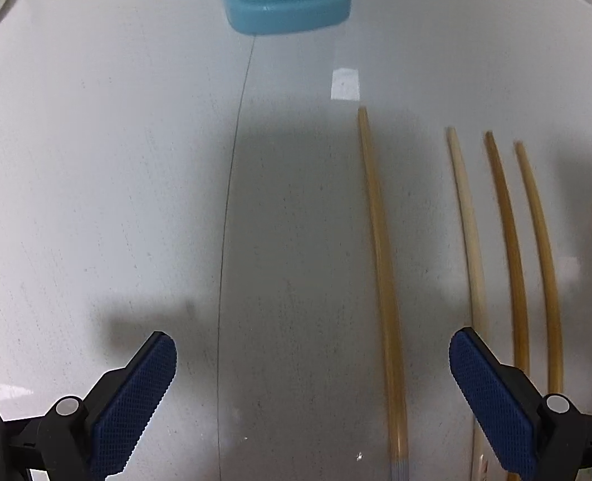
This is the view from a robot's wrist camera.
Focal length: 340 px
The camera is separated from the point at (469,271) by 0.141 metres.
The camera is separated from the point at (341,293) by 0.139 metres.
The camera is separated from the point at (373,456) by 0.121 metres.
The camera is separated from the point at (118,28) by 0.178 metres.
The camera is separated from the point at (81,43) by 0.176 metres.
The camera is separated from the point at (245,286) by 0.139 metres.
